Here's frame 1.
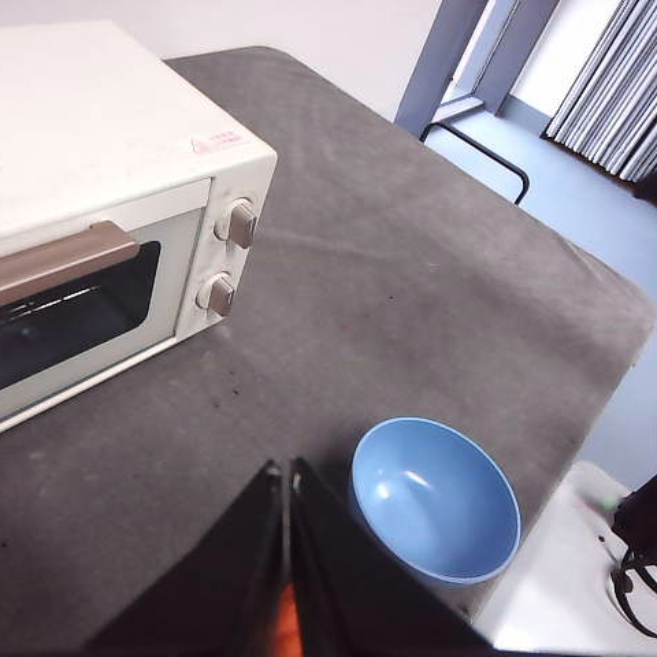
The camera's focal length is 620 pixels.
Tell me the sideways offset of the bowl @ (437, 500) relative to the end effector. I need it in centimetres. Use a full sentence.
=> With respect to the gripper tips, the lateral displacement of the bowl @ (437, 500) is 12.6 centimeters right.
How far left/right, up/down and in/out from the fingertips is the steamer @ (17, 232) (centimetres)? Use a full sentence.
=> The gripper-frame move from the fingertips to the steamer @ (17, 232) is 13.9 centimeters left, 0.6 centimeters up and 20.4 centimeters forward.
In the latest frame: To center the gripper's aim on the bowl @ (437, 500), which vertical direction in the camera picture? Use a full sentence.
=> In the camera picture, the vertical way to aim at the bowl @ (437, 500) is down.
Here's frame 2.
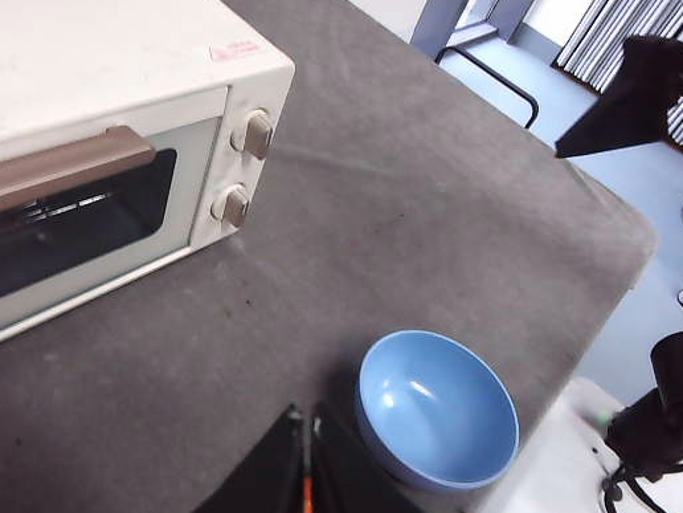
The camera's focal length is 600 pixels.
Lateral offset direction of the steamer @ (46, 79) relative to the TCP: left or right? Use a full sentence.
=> Horizontally, the steamer @ (46, 79) is offset from the gripper to the left.
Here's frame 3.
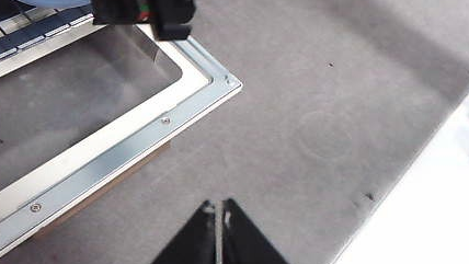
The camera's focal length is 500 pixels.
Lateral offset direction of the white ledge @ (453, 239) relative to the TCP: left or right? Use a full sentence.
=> With respect to the fingers, the white ledge @ (453, 239) is located on the right.
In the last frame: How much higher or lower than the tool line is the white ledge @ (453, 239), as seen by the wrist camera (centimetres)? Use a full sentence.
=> In gripper coordinates, the vertical delta from the gripper's pointing axis to the white ledge @ (453, 239) is 21.2 centimeters down.
